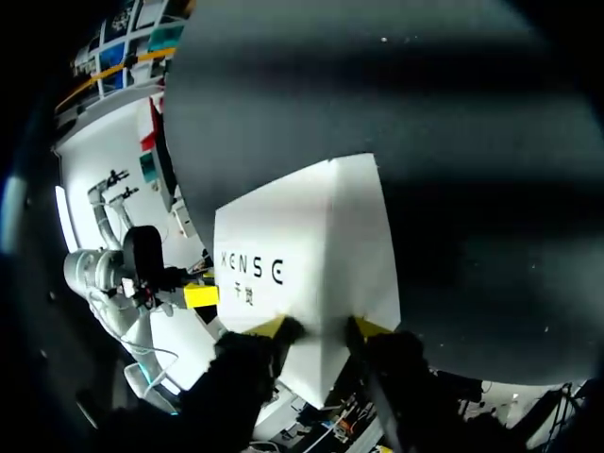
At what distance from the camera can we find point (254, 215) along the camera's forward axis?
0.143 meters

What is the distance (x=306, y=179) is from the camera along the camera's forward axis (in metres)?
0.098

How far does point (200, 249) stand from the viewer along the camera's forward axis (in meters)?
2.785

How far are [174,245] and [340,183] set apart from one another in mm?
3211

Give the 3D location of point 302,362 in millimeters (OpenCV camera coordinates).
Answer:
(-8, 70, 99)

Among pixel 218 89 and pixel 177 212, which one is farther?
pixel 177 212

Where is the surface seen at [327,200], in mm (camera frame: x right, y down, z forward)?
(6, -19, 90)

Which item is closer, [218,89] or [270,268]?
[270,268]

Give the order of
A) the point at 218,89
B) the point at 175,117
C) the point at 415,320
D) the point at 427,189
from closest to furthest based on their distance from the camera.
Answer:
the point at 427,189, the point at 415,320, the point at 218,89, the point at 175,117

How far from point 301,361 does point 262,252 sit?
0.074 metres

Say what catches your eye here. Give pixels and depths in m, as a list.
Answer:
- box (311,245): 0.093 m

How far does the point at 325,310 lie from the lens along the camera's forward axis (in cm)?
8.9

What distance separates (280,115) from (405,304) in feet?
0.626

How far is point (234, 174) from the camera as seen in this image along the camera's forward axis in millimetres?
242

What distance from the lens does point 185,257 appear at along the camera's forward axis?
102.55 inches

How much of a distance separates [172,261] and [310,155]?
3207 millimetres

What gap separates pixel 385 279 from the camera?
127mm

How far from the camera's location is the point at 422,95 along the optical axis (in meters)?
0.071
